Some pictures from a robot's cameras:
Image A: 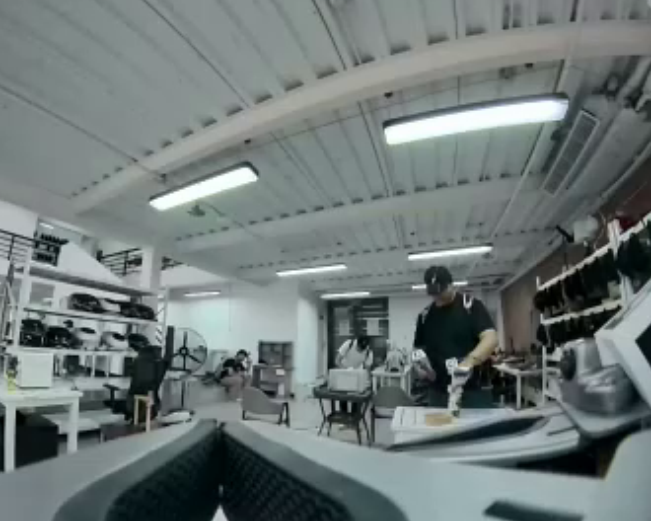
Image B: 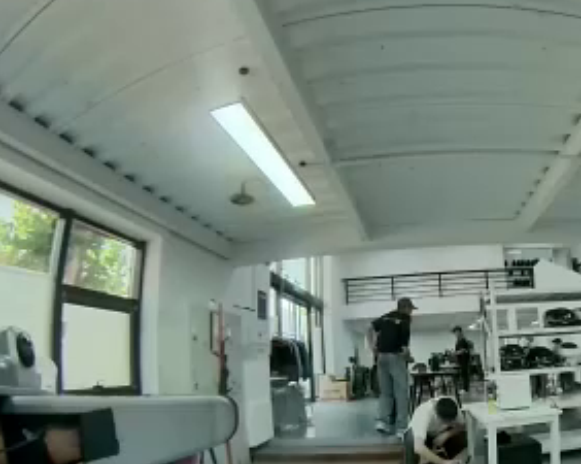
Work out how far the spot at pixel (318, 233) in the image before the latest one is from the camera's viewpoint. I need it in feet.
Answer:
about 15.5 feet
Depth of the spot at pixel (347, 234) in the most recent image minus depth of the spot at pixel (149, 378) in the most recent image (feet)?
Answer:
about 2.8 feet
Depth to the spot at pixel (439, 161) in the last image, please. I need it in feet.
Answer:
about 8.6 feet
